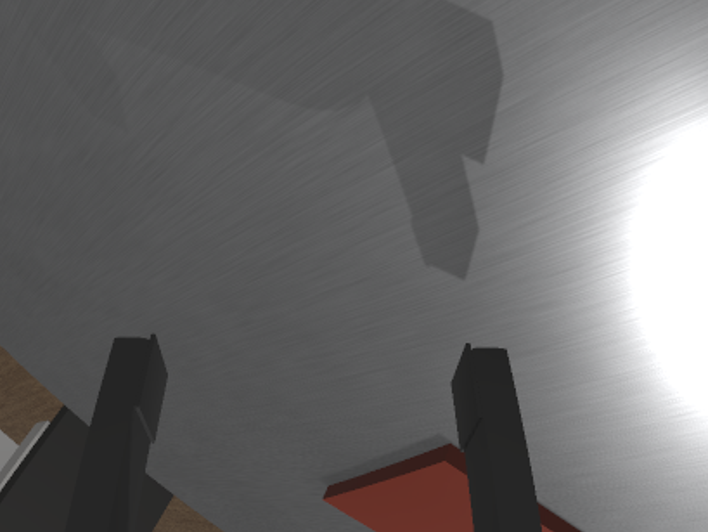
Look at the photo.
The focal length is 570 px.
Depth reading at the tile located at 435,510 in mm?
~223 mm
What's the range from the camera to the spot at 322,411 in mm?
~214 mm
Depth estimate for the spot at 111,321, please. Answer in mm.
~229 mm
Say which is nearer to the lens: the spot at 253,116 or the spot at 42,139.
the spot at 253,116
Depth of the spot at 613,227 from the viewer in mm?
~120 mm
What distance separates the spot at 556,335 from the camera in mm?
~147 mm
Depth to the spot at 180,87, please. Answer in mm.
~135 mm
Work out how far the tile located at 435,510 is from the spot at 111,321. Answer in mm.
~158 mm
